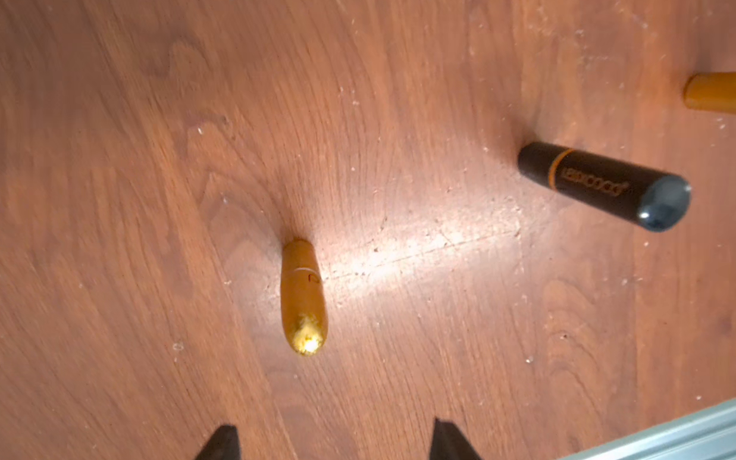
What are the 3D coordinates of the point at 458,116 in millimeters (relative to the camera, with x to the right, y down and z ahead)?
(45, -54, 205)

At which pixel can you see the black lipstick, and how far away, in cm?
[605, 184], 16.4 cm

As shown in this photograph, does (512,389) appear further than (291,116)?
Yes

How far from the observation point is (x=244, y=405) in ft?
0.79

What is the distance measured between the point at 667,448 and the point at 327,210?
31.2 cm

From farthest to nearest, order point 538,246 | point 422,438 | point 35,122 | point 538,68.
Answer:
point 422,438, point 538,246, point 538,68, point 35,122

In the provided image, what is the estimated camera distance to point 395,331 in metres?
0.24

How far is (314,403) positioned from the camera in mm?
248

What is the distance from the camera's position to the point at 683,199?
150 millimetres

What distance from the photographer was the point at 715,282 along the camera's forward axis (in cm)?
27.5

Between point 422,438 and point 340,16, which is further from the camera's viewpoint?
point 422,438

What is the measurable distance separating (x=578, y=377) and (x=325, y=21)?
0.26 metres

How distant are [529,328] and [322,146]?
0.17 metres

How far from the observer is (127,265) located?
0.20 m

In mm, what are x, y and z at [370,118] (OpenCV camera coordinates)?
(0, -52, 197)

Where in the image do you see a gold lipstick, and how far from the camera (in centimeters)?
[301,297], 16.1 centimeters

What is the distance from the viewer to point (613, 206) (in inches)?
6.37

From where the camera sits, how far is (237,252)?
20.6 centimetres

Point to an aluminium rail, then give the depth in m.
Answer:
[703, 435], 0.324 m

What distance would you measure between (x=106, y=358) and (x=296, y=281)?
129mm
